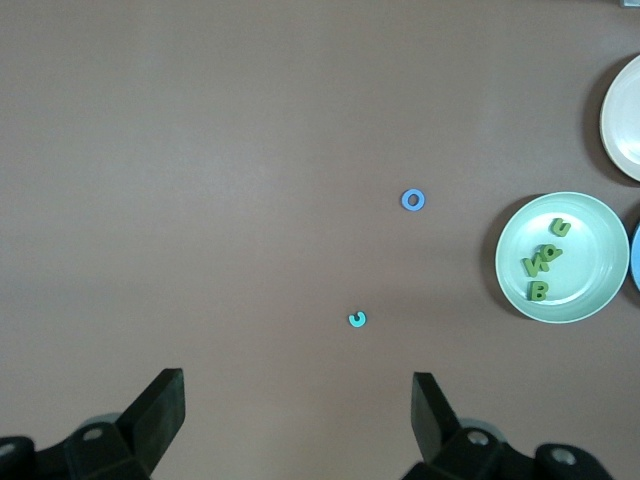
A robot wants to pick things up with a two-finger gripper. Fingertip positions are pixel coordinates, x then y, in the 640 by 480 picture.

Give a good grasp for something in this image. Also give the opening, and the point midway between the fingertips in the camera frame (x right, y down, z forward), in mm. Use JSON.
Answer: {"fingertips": [[530, 245], [553, 273]], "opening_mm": 58, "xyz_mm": [338, 24, 594]}

